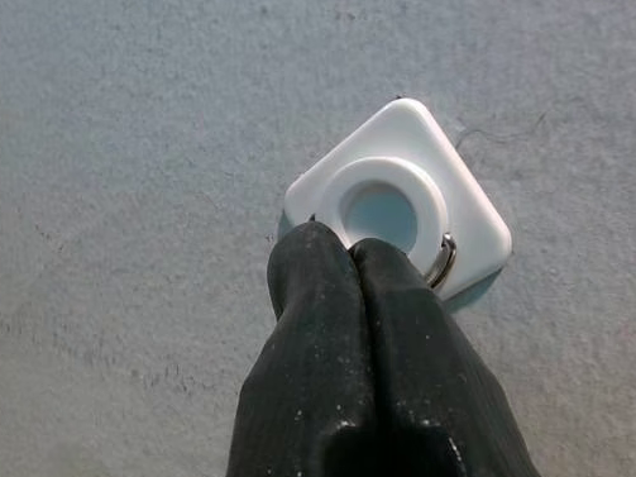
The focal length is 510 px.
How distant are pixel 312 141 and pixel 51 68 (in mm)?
110

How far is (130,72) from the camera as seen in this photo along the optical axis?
0.163 m

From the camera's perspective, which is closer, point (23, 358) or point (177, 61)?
point (177, 61)

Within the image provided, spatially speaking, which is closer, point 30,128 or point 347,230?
point 347,230

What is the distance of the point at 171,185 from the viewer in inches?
6.35

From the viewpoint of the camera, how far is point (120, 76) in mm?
165

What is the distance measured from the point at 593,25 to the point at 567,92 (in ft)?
0.042

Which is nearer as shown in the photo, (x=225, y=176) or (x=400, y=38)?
(x=400, y=38)

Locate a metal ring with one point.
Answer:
(444,263)

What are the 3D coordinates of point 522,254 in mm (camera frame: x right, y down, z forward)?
(45, 4, 111)

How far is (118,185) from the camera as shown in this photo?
6.84 inches

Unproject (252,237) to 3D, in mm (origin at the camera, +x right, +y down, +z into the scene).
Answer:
(-19, 0, 148)

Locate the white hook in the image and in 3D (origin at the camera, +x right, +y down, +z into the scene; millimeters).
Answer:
(397,206), at (18, -7, 117)

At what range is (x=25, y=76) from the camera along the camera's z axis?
189mm

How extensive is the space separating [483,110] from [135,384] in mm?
150

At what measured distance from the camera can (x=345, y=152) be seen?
124mm

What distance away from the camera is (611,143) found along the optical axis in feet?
0.328

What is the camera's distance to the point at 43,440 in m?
0.222

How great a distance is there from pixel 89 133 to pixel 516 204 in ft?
0.464
